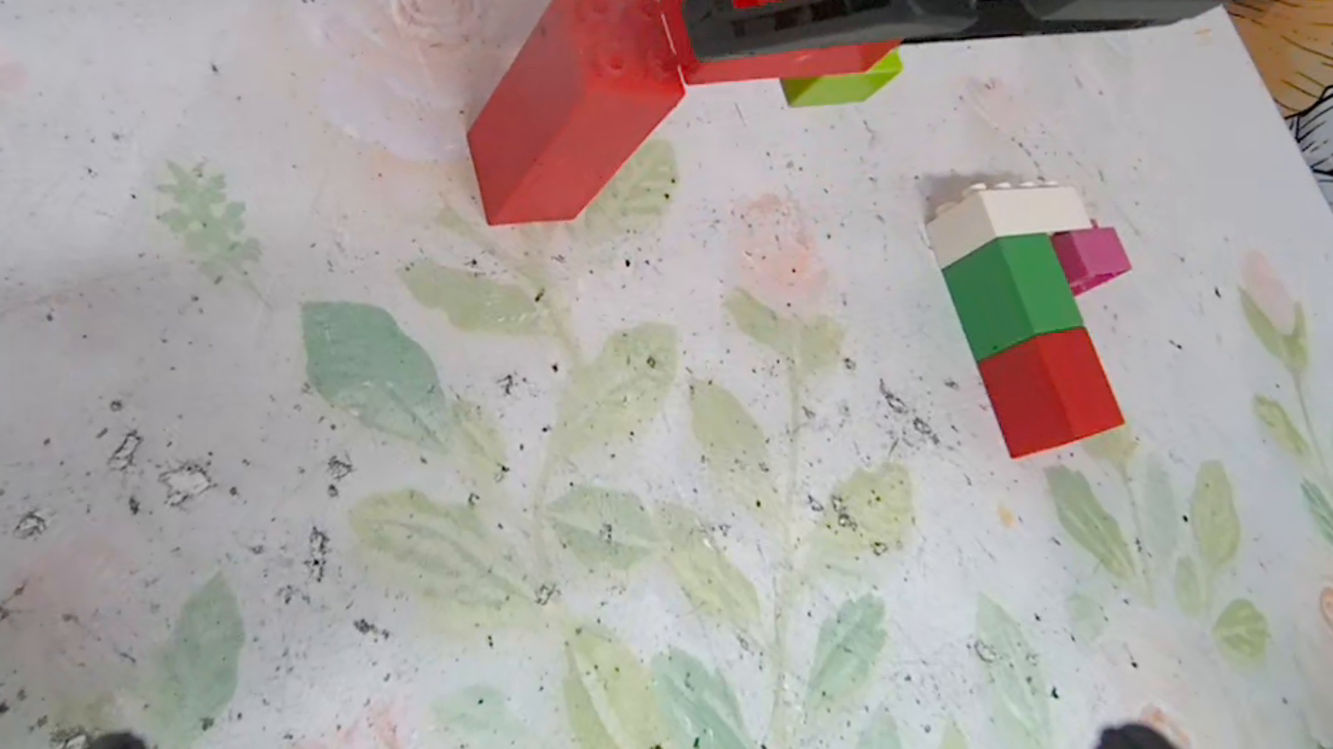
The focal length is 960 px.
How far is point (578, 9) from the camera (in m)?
0.259
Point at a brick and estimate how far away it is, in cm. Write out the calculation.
Position in the image: (594, 83)
Opposite edges: (507, 68), (635, 151)
Span in the image = sqrt((635 - 507)^2 + (151 - 68)^2) = 153 px
True span ≈ 4.4 cm
Distance = focal length * true span / span in the image = 960 * 4.4 / 153 = 27.6 cm
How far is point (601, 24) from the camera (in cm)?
26.1
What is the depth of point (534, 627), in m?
0.266
